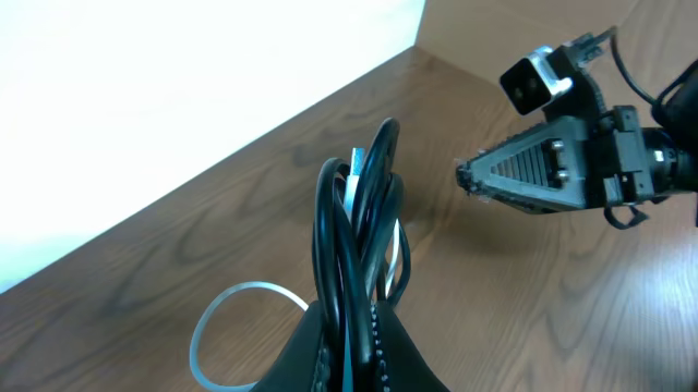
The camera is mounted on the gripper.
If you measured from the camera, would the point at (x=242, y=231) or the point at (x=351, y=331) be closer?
point at (x=351, y=331)
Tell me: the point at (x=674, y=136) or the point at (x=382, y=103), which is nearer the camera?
point at (x=674, y=136)
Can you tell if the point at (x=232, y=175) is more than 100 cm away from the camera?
no
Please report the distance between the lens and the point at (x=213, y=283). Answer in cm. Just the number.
44.6
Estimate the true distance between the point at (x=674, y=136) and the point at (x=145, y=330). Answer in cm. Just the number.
52.9
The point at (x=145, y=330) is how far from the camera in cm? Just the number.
39.9
